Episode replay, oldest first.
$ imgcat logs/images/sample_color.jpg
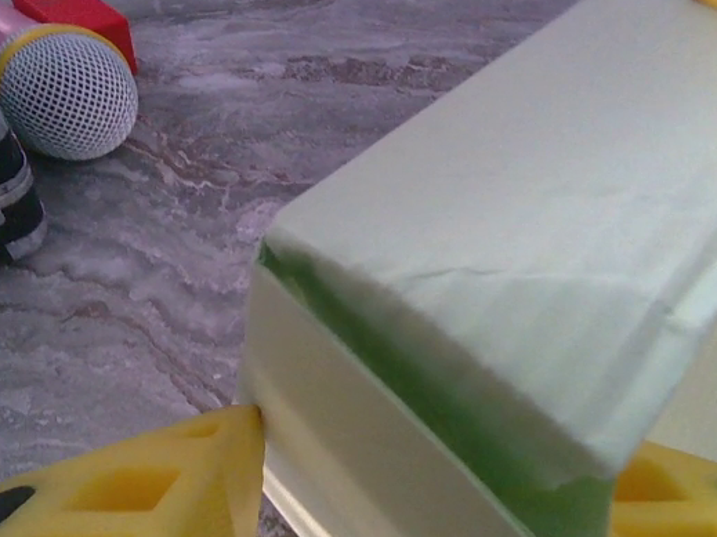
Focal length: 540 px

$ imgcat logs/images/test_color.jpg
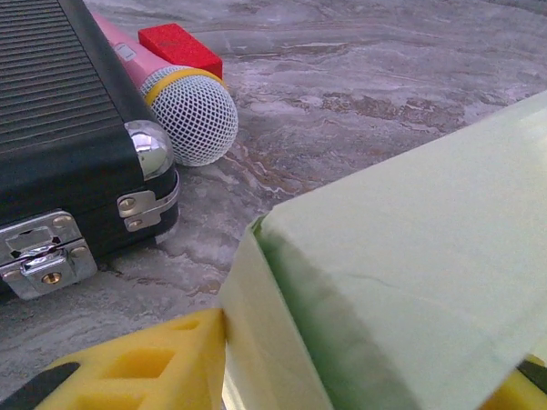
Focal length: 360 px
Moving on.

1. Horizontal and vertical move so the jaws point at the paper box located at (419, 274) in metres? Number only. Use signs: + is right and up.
0.023, 0.031
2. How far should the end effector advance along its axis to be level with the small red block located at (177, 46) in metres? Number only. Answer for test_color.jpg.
0.184
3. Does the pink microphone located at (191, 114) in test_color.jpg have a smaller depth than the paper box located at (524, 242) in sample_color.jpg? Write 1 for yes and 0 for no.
0
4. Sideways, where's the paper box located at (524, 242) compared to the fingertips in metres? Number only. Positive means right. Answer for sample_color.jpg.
0.016
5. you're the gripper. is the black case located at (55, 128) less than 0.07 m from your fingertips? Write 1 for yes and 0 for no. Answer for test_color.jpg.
0
